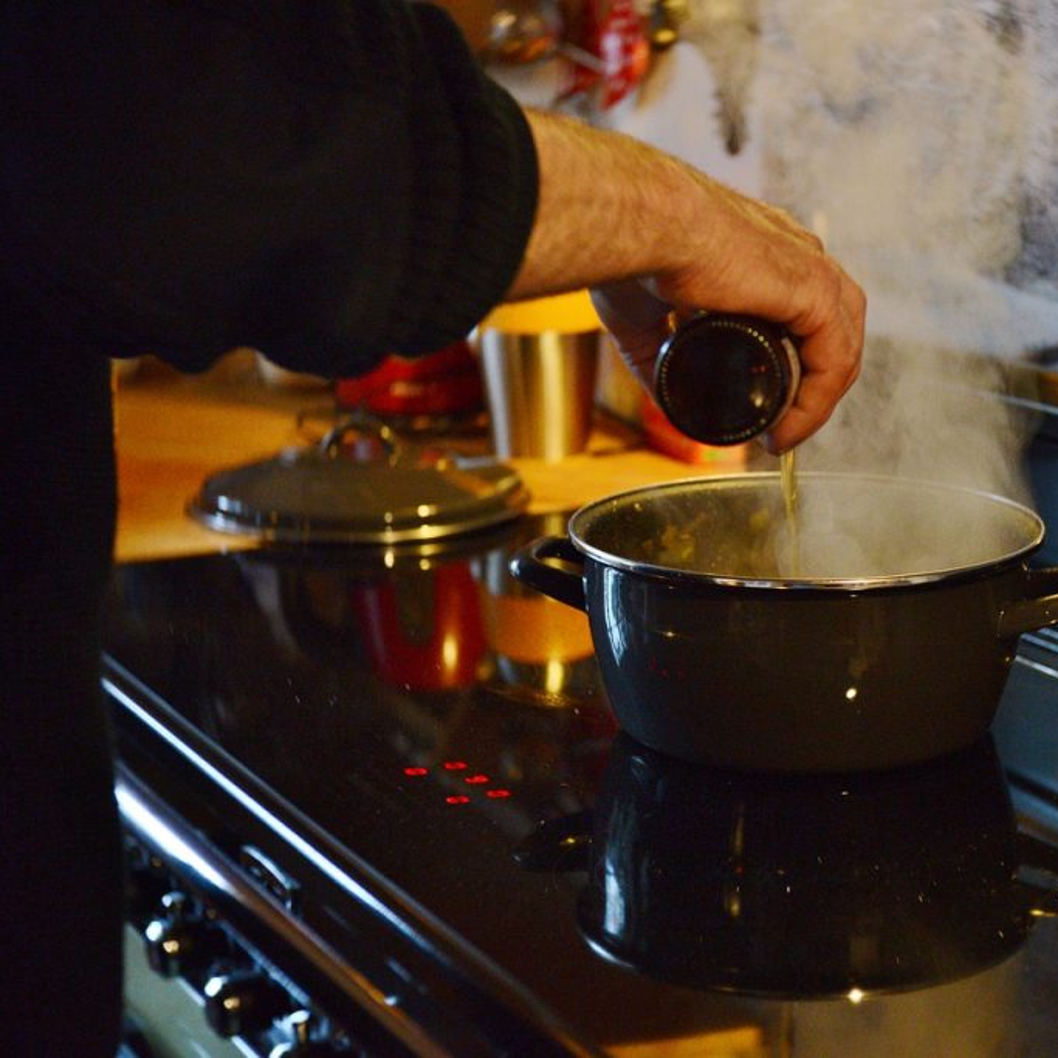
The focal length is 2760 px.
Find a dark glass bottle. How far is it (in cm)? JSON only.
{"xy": [727, 378], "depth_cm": 135.6}
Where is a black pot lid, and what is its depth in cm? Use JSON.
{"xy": [358, 494], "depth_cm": 199.0}
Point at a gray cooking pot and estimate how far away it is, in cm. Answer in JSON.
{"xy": [807, 620], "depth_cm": 139.4}
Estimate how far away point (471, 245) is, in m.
1.172
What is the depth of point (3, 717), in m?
1.368
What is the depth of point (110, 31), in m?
1.119
